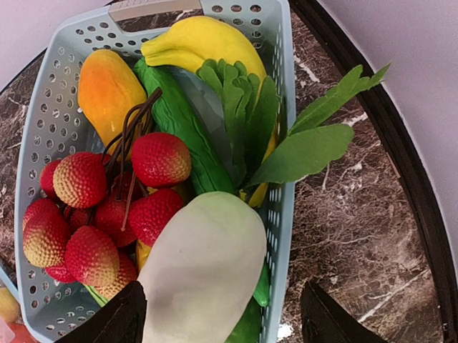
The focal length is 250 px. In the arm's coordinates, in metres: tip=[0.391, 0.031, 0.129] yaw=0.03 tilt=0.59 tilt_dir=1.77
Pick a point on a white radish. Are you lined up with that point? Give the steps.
White radish: pixel (201, 271)
Where the gripper would land: (225, 289)
Gap right in the picture ≈ -0.011 m
Gap up in the picture ≈ 0.008 m
Picture right, in the arm's axes = (cos(yaw), sin(yaw)) = (cos(0.03), sin(0.03)) = (1.000, 0.030)
Picture up, in the arm's axes = (-sin(yaw), cos(yaw)) = (-0.030, 1.000)
Move = gap right · picture right + gap up · picture up = -0.011 · (1.000, 0.030) + 0.008 · (-0.030, 1.000) = (-0.011, 0.008) m
Goal = tip + move = (0.391, 0.031) + (-0.011, 0.008) = (0.380, 0.039) m
Distance to move = √((-0.011)² + 0.008²) = 0.014 m
Lined up (within 0.02 m)? 0.014 < 0.02, so yes
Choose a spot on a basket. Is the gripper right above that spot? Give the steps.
Basket: pixel (58, 131)
Where the gripper would land: (225, 289)
Gap right in the picture ≈ -0.163 m
Gap up in the picture ≈ 0.104 m
Picture right, in the arm's axes = (cos(yaw), sin(yaw)) = (cos(0.03), sin(0.03)) = (1.000, 0.030)
Picture up, in the arm's axes = (-sin(yaw), cos(yaw)) = (-0.030, 1.000)
Move = gap right · picture right + gap up · picture up = -0.163 · (1.000, 0.030) + 0.104 · (-0.030, 1.000) = (-0.166, 0.099) m
Goal = tip + move = (0.391, 0.031) + (-0.166, 0.099) = (0.225, 0.130) m
Distance to move = √((-0.166)² + 0.099²) = 0.193 m
Lined up (within 0.02 m)? 0.193 ≥ 0.02, so no
